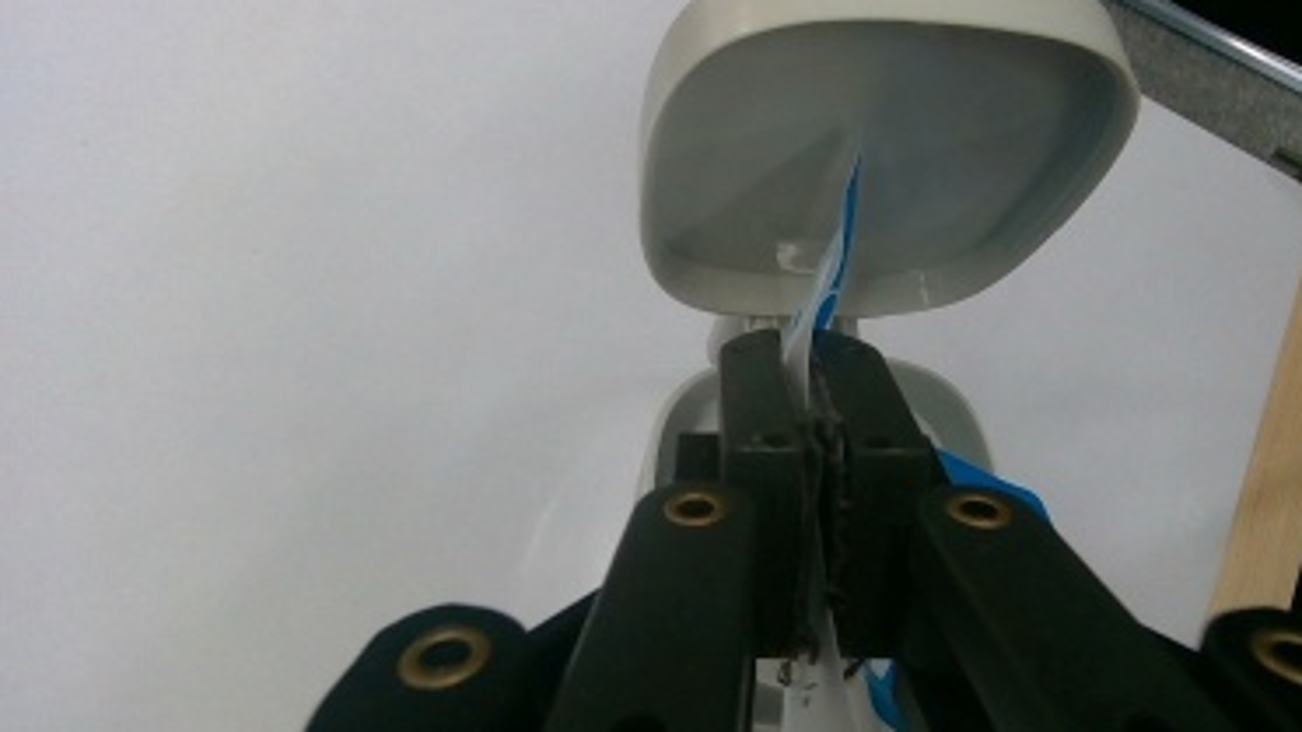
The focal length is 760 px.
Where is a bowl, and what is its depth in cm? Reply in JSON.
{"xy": [894, 152], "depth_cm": 12.2}
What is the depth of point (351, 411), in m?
0.241
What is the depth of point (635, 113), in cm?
29.5
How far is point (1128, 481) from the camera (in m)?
0.278
